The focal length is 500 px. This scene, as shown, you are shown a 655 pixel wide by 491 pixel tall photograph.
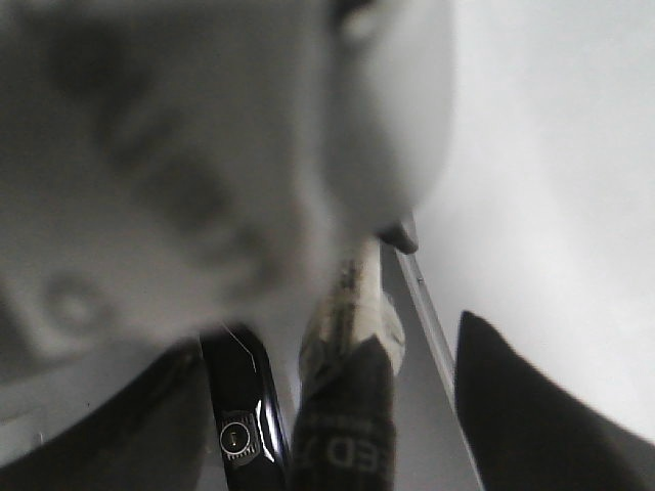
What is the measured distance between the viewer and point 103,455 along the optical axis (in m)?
0.070

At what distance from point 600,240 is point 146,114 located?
25.1 centimetres

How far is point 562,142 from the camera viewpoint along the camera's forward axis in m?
0.309

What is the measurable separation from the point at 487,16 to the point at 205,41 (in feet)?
0.749

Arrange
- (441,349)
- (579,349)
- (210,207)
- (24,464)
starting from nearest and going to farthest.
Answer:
(24,464), (210,207), (579,349), (441,349)

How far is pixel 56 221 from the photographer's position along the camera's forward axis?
0.222 metres

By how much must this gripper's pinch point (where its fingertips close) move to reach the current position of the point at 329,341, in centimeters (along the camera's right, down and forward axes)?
(-0.2, -0.6, 0.7)

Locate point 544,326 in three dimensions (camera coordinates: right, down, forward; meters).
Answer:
(0.139, 0.059, 0.319)

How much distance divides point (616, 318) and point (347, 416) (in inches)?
9.44

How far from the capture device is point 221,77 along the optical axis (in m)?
0.211

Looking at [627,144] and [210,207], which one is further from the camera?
[627,144]

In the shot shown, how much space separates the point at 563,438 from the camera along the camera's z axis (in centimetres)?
7.1

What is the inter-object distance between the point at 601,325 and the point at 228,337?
0.781m

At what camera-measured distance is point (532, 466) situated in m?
0.078

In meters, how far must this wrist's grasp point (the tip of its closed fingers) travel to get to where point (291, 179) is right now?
0.138

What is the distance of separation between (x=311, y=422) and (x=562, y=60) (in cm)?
29.0

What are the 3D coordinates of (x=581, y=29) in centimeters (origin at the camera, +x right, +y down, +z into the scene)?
(15.1, -12.0, 29.9)

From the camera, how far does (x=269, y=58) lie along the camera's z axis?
0.703 ft

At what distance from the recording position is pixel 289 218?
0.253 meters

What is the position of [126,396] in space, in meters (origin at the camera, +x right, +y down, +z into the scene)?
(-0.034, 0.028, 0.087)

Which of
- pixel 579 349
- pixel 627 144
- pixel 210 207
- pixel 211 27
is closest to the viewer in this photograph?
pixel 211 27

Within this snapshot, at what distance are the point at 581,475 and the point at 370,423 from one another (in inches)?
1.85

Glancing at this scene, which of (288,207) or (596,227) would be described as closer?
(288,207)

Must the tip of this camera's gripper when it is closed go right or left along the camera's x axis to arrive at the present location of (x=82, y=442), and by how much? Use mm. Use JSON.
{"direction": "left", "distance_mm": 38}

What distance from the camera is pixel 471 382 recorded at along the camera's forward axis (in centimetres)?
10.3

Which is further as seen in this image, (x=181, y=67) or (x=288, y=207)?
(x=288, y=207)

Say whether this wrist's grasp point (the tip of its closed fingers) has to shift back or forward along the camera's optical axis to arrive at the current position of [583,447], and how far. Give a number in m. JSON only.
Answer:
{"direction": "back", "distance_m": 0.048}
